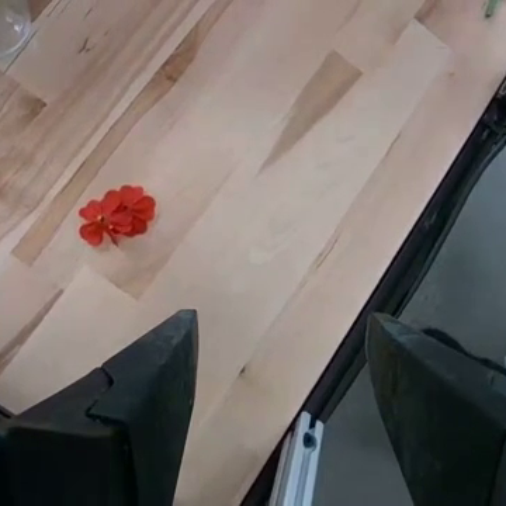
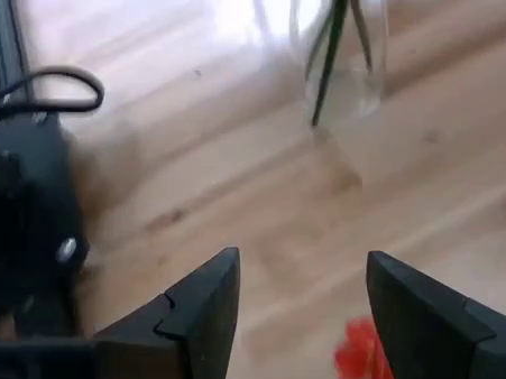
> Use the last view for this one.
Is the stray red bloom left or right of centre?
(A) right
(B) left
A
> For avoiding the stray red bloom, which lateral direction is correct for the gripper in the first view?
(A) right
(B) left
A
